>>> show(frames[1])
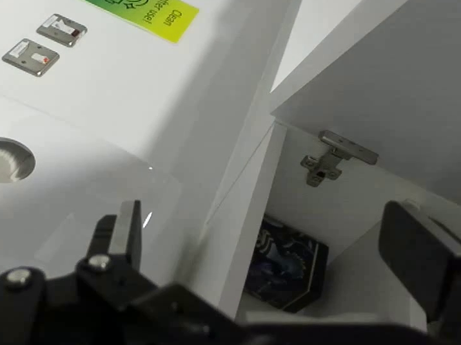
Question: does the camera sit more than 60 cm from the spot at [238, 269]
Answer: nope

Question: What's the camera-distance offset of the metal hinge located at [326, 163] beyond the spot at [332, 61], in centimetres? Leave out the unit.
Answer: 23.3

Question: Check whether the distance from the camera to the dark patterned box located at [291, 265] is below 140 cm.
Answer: yep

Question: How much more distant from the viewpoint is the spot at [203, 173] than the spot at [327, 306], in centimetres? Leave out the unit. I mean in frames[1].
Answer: 17.0

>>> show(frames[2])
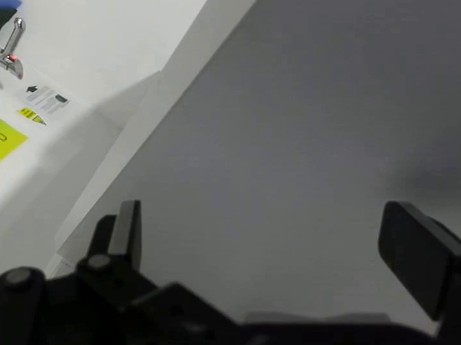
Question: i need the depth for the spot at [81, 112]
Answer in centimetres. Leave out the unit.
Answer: 147.6

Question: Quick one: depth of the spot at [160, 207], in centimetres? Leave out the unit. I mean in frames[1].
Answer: 59.7

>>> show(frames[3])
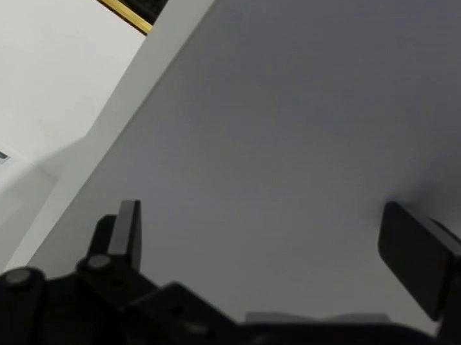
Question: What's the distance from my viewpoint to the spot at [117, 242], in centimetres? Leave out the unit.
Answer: 12.4

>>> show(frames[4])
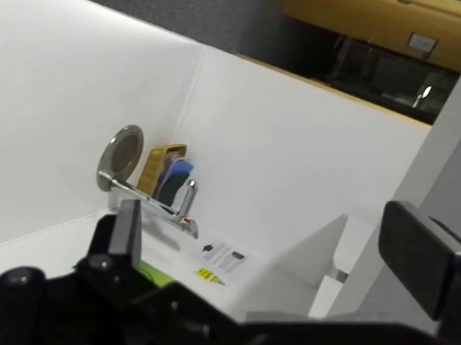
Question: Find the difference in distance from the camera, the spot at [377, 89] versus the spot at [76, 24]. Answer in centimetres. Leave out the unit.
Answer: 532.0

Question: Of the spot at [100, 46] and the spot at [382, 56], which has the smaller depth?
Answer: spot at [100, 46]

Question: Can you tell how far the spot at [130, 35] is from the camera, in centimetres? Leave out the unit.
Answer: 106.6

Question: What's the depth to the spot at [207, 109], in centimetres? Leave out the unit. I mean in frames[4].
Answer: 153.0

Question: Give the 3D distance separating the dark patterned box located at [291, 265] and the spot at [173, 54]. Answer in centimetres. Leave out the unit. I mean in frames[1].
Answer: 60.1

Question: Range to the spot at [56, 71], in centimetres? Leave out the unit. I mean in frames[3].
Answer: 140.2

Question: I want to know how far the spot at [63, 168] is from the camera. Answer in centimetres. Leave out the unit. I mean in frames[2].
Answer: 114.1

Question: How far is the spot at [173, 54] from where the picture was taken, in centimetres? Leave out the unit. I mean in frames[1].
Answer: 103.3

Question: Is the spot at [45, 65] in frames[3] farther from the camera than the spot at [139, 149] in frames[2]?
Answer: yep

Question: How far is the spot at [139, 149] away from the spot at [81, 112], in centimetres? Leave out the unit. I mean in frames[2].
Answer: 135.7

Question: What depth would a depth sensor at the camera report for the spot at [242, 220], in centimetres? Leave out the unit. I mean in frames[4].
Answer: 153.7

